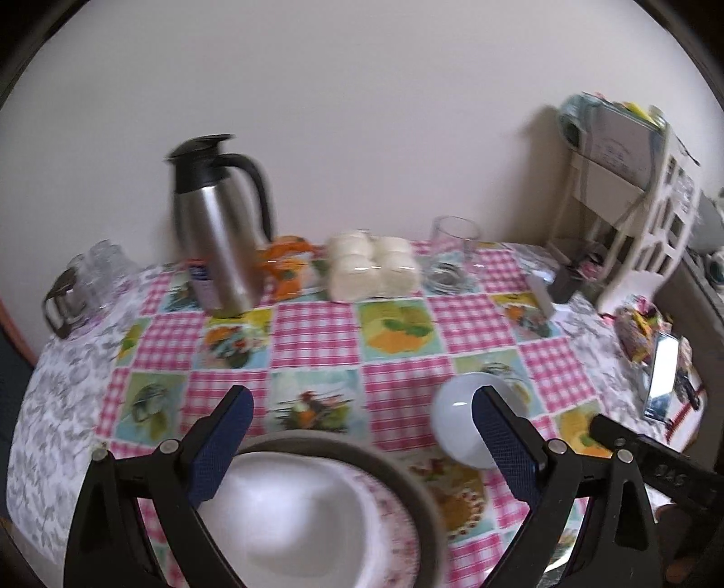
Taking depth into account, pixel (400,421) and pixel (358,510) are 0.176 m apart.
Taking depth into account, pixel (429,526) and pixel (490,394) are 0.166 m apart.
Taking depth into account, pixel (175,361) and pixel (312,348) are 0.217 m apart.
Ranking pixel (490,394) and pixel (429,526) by depth, the farther comes out as pixel (429,526).
The camera's distance to pixel (400,421) comes out to 0.309 m.
Of pixel (511,186) and pixel (358,510), nearest the camera position is pixel (358,510).
Pixel (312,348) has a depth from the camera of 0.380 m.
